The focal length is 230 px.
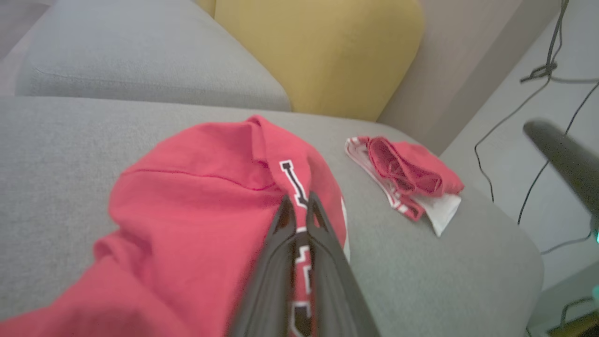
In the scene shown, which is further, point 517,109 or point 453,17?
point 517,109

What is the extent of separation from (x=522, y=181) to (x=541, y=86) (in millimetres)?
280

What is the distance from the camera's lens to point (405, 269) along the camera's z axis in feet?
0.78

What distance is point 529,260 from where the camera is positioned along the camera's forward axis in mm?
362

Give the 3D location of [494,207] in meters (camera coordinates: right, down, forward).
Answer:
(0.410, 0.059, 0.470)

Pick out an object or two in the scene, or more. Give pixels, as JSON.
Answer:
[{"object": "red garment", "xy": [187, 210]}]

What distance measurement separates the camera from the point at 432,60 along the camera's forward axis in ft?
2.17

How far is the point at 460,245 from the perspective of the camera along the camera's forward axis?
31.2cm

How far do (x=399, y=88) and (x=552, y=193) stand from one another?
53.5 centimetres

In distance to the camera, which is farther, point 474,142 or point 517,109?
point 474,142

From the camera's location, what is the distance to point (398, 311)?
20.2cm

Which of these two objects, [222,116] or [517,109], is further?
[517,109]

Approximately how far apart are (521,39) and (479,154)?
1.154 ft

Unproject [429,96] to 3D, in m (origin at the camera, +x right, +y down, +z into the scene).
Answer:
(0.389, -0.249, 0.679)

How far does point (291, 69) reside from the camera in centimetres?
69.3

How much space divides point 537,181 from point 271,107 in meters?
0.80

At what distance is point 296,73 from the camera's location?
0.67 meters

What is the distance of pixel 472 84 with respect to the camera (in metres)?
0.62
